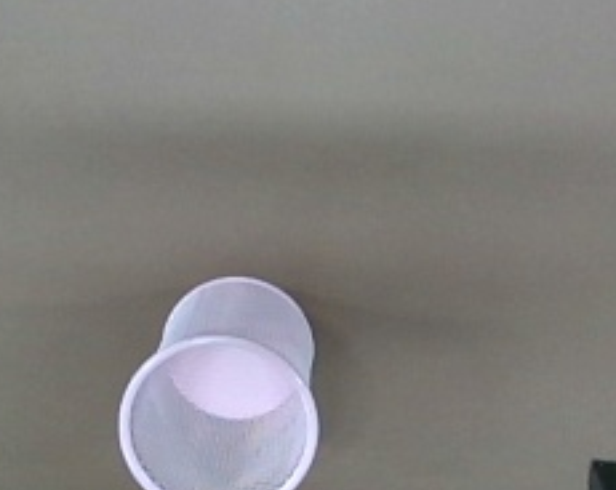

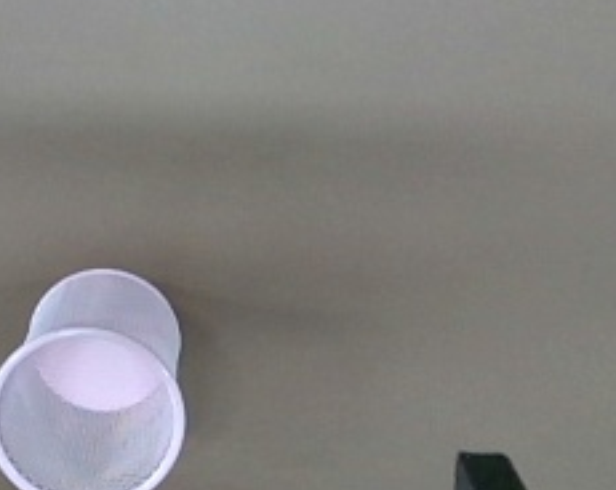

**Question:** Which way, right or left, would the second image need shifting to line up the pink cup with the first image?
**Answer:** right

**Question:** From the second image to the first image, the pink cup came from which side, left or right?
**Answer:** left

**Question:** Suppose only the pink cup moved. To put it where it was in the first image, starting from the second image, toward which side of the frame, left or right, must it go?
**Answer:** right

